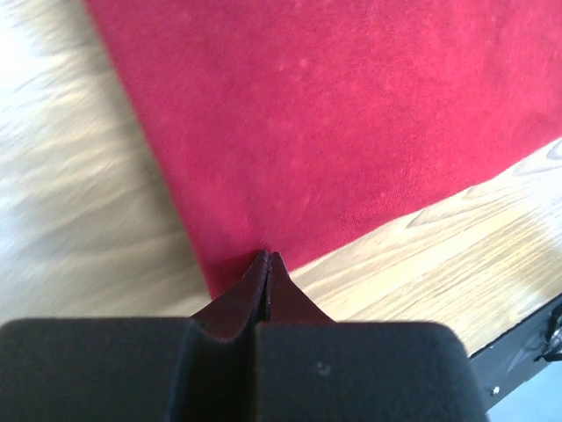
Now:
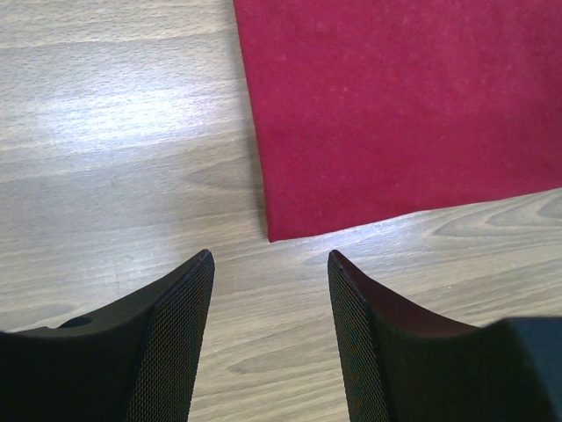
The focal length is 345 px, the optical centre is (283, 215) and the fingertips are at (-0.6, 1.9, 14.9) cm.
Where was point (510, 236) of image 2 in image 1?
[483, 206]
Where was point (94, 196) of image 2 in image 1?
out of view
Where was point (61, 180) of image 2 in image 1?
out of view
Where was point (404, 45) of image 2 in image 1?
out of view
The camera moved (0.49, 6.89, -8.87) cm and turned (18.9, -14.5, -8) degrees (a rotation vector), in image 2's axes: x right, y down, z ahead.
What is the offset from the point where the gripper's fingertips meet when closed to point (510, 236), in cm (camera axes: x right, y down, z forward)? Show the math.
In image 1: (483, 206)
Lens distortion: small
Without the rotation = (483, 206) rotated by (-18.9, 14.5, 8) degrees = (635, 380)
Parallax in y = 380 - 236 = 144 px
Pixels from centre = 380 - 215 = 165 px
Depth = (focal length * move down - pixels from centre * move ahead) / parallax = (345 * 6.89 - 165 * (-8.87)) / 144 = (2377.05 - (-1463.55)) / 144 = 3840.6 / 144 = 26.7 cm
Right of the camera ~ 17.8 cm
Down from the camera ~ 1.6 cm
From the fingertips = (right, down, depth) - fingertips = (17.8, 1.6, 26.7) - (-0.6, 1.9, 14.9) = (18.4, -0.3, 11.8) cm
Would closing now pinch that exact spot? no
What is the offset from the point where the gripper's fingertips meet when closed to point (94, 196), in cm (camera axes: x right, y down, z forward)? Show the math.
In image 1: out of view, so can't triangulate
Depth ~ 19.9 cm
Right of the camera = (x - centre x) * depth / focal length = (94 - 283) * 19.9 / 345 = -10.9 cm
Down from the camera = (y - centre y) * depth / focal length = (196 - 215) * 19.9 / 345 = -1.1 cm
From the fingertips = (right, down, depth) - fingertips = (-10.9, -1.1, 19.9) - (-0.6, 1.9, 14.9) = (-10.3, -3.0, 5.0) cm
Would closing now pinch that exact spot? no
